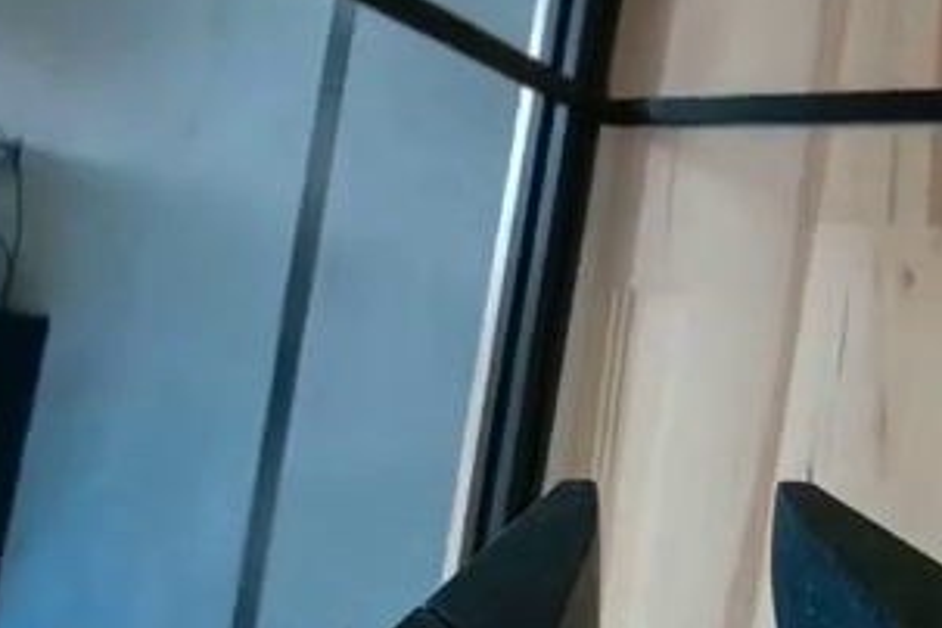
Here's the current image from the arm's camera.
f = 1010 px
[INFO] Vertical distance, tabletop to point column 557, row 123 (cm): 1.7
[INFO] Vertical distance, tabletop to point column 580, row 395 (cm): 0.0
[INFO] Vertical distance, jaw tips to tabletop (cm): 20.9
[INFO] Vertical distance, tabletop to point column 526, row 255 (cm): 1.6
